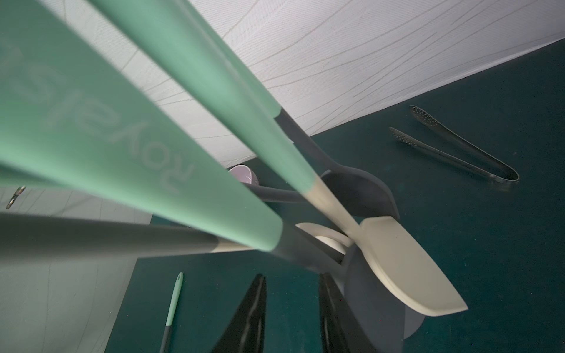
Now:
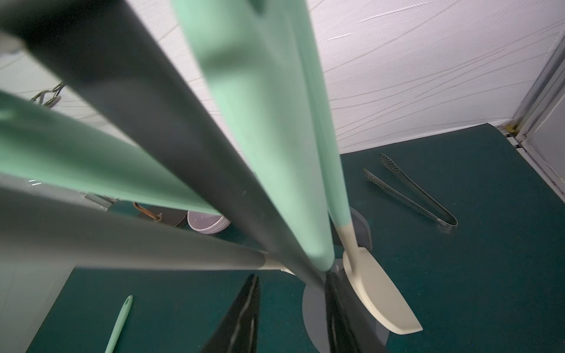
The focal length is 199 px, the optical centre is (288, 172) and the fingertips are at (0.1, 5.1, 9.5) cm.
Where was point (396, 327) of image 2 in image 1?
[427, 308]
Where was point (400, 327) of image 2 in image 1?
[432, 308]
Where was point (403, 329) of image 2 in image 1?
[436, 311]
